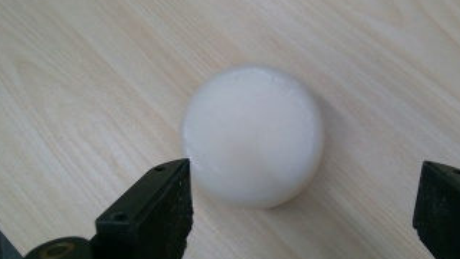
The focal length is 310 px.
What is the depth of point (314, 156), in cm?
13.4
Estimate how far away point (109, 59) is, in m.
0.178
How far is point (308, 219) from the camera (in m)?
0.163
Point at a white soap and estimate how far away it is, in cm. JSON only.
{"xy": [252, 134], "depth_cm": 13.3}
